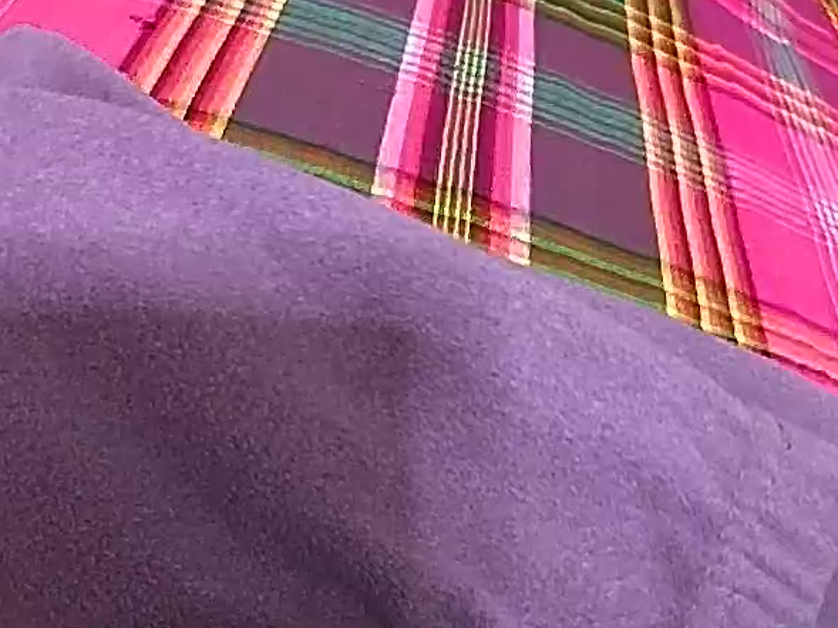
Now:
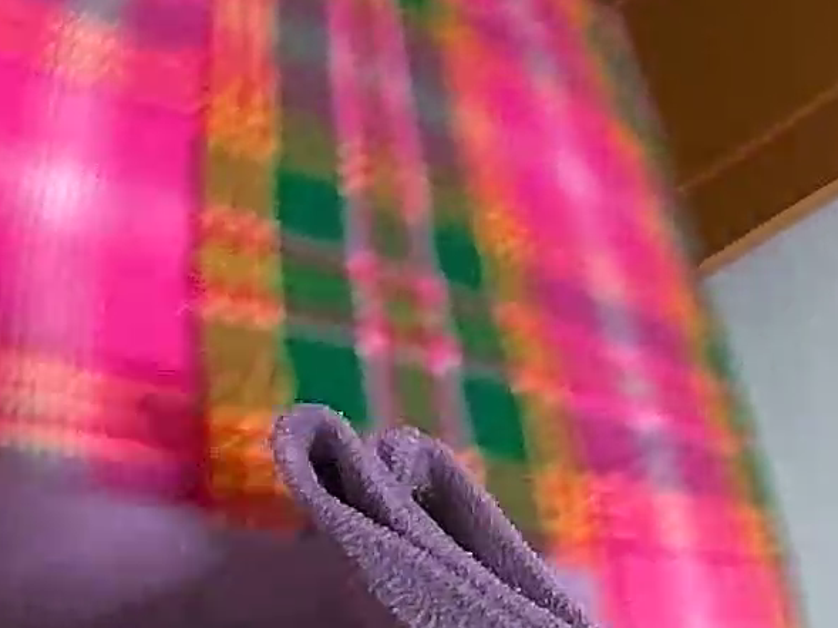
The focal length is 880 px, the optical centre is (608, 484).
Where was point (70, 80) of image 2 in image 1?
[804, 128]
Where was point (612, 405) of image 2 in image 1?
out of view
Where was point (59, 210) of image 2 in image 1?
out of view
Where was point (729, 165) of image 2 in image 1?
out of view
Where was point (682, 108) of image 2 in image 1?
out of view
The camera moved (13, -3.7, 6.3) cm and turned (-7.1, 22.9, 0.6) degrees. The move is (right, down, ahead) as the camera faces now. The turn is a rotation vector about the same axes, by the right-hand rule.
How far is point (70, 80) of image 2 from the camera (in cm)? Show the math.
Same point in image 1: (804, 128)
Lens distortion: too large to triangulate
Depth ≈ 23.0 cm
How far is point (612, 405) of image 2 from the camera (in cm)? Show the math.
Same point in image 1: out of view, so can't triangulate
Depth ≈ 40.3 cm
